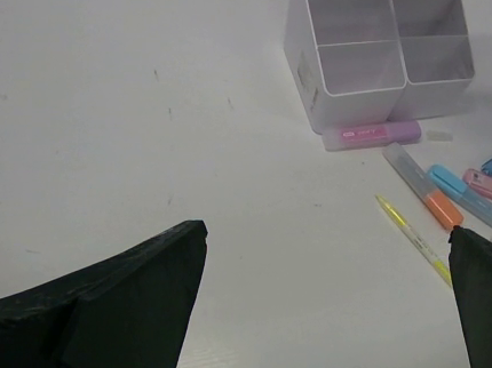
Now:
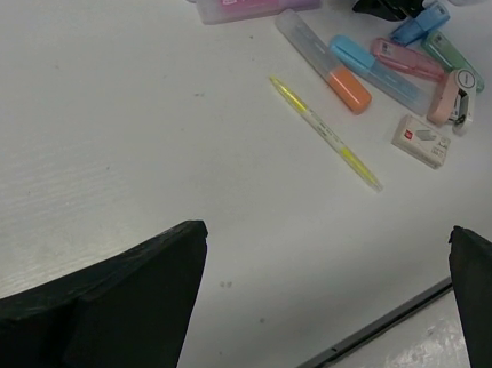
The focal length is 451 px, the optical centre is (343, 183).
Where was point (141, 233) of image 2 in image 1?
[259, 315]
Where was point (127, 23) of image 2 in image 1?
[269, 147]
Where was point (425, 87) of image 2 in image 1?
out of view
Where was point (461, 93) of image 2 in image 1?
out of view
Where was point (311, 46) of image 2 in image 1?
[412, 172]
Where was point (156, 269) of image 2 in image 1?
on the gripper
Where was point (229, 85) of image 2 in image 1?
[342, 199]
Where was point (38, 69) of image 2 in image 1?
[202, 176]
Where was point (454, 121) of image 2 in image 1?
out of view
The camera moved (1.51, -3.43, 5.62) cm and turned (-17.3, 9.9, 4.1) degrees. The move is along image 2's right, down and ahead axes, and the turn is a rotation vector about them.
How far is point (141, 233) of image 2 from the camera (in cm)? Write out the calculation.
Same point in image 1: (259, 315)
Lens distortion: small
With the camera's turn undone = (259, 315) rotated by (17.3, -9.9, -4.1) degrees = (185, 186)
Parallax in y = 186 - 233 = -47 px
Pixels from centre = 186 - 183 = 3 px
Depth = (focal length * move down - pixels from centre * move ahead) / parallax = (451 * (-3.43) - 3 * 5.62) / (-47) = (-1546.93 - 16.86) / (-47) = -1563.79 / (-47) = 33.3 cm
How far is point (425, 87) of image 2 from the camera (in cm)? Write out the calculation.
Same point in image 1: out of view, so can't triangulate
Depth ≈ 47.4 cm
